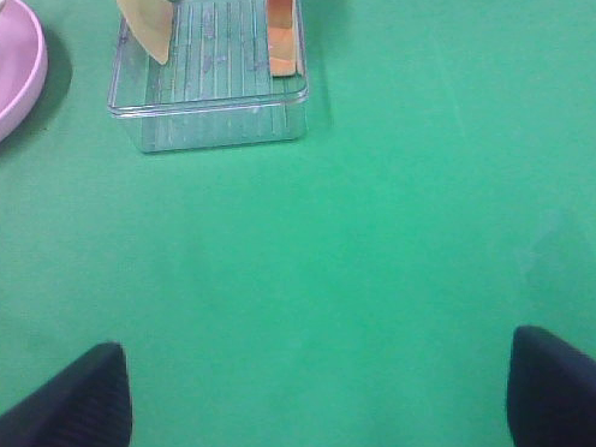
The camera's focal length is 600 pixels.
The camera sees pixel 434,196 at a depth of 0.40m.
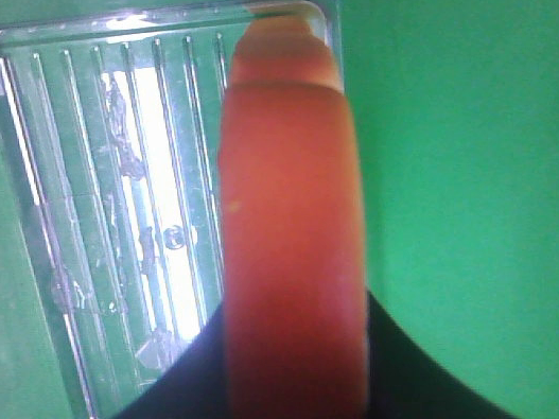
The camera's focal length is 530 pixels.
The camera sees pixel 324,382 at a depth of 0.07m.
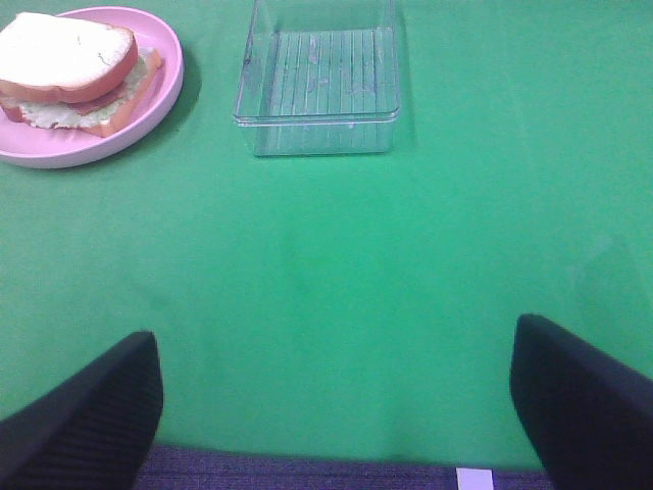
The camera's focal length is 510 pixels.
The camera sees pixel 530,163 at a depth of 0.42m.
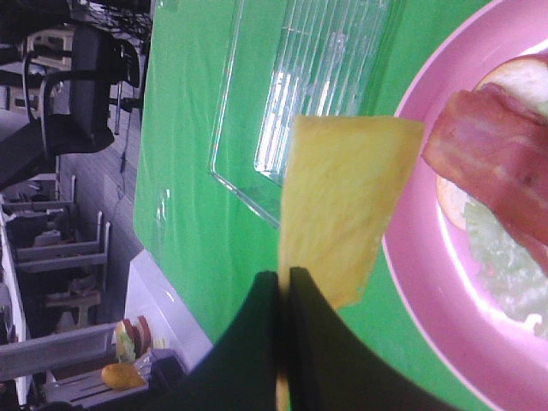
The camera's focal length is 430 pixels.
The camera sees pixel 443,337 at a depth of 0.24m.
